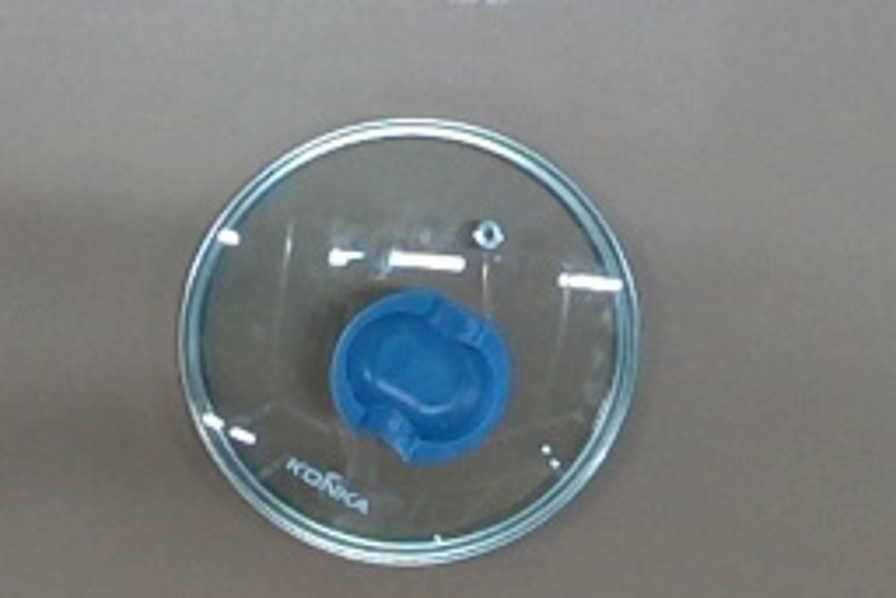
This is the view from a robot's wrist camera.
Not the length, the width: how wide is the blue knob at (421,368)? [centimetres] I'd put it at 6 centimetres.
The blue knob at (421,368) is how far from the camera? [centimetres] 46 centimetres or so.
